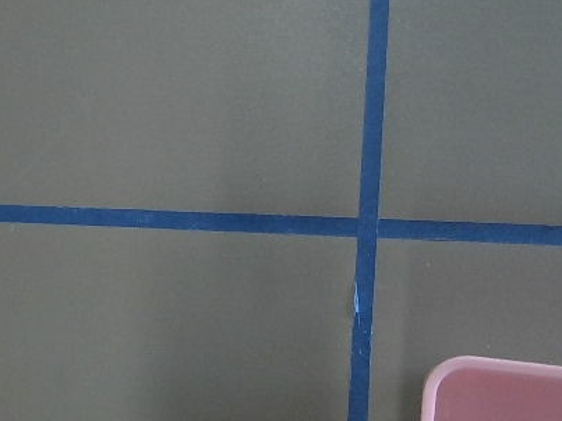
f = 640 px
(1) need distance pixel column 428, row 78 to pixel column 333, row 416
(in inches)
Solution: 7.2
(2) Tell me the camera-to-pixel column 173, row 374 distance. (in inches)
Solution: 13.4
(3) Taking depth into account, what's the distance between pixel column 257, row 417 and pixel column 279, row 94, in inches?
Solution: 6.9
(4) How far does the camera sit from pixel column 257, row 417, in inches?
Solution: 13.1
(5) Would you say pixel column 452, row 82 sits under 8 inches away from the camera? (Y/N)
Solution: N
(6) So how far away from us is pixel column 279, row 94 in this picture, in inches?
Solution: 14.0
